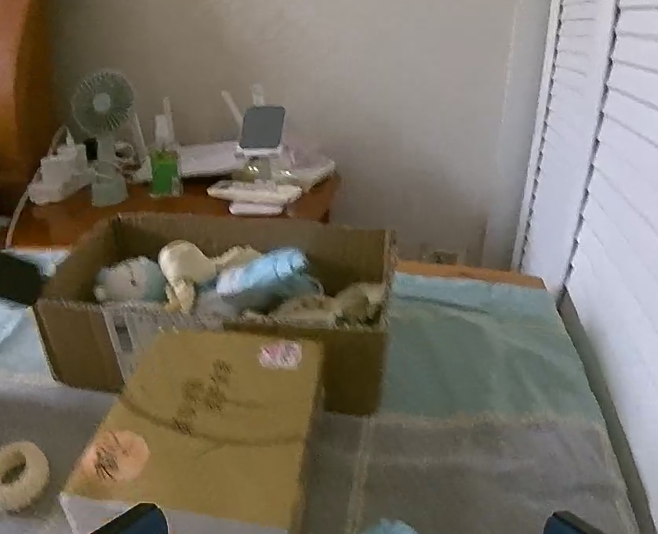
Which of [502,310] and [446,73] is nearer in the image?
[502,310]

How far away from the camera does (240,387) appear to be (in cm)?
26.6

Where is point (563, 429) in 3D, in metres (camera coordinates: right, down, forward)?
(0.141, 0.094, 0.320)

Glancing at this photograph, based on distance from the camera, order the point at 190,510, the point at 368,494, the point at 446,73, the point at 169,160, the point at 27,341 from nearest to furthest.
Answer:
the point at 190,510 < the point at 368,494 < the point at 27,341 < the point at 169,160 < the point at 446,73

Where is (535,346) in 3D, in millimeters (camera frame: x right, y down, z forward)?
(152, 56, 410)

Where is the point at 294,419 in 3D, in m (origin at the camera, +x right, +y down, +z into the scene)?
(-0.015, 0.066, 0.249)

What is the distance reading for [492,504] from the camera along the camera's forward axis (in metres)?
0.265

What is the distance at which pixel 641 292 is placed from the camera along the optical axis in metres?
0.348

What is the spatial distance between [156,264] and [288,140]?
629mm

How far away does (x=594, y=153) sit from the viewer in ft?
1.589

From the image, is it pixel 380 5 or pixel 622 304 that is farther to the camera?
pixel 380 5

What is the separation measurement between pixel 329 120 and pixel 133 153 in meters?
0.341

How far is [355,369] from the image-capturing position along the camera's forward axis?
324 mm

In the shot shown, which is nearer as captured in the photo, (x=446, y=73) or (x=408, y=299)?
(x=408, y=299)

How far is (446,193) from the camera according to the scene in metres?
1.045

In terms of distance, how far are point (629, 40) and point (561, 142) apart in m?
0.375

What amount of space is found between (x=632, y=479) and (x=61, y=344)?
0.368 meters

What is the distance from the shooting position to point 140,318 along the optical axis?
32.7 centimetres

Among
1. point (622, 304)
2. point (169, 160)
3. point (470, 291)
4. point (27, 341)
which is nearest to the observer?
point (622, 304)

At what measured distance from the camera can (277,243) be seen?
44.1 centimetres

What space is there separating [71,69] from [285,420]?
1038 millimetres

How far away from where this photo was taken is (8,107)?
85.7 centimetres

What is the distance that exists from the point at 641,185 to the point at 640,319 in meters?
0.097
